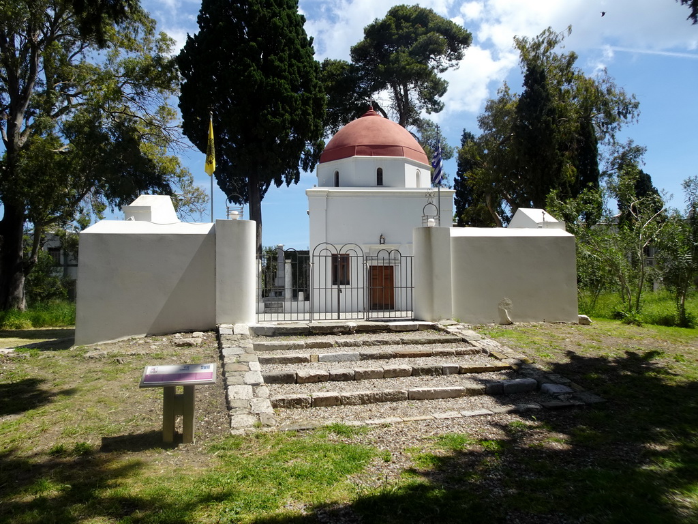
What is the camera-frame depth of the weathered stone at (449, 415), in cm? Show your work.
Edges: (433, 416), (460, 414)
Real size across the view ≈ 29.8 cm
Size in the image = √((460 - 433)² + (416 - 414)²) = 27 px
Focal length ≈ 480 px
Depth = focal length · real size / size in the image = 480 · 29.8 / 27 = 529.8 cm
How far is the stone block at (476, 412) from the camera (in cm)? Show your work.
Edges: (460, 414), (491, 411)
Real size across the view ≈ 34.5 cm
Size in the image = √((491 - 460)² + (414 - 411)²) = 31 px
Depth = focal length · real size / size in the image = 480 · 34.5 / 31 = 534.2 cm
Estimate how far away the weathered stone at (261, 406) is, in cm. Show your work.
Edges: (250, 408), (272, 408)
Real size across the view ≈ 24.3 cm
Size in the image = 272 - 250 = 22 px
Depth = focal length · real size / size in the image = 480 · 24.3 / 22 = 530.2 cm
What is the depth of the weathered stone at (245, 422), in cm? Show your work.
Edges: (230, 423), (257, 420)
Real size across the view ≈ 27.6 cm
Size in the image = √((257 - 230)² + (423 - 420)²) = 27 px
Depth = focal length · real size / size in the image = 480 · 27.6 / 27 = 490.7 cm
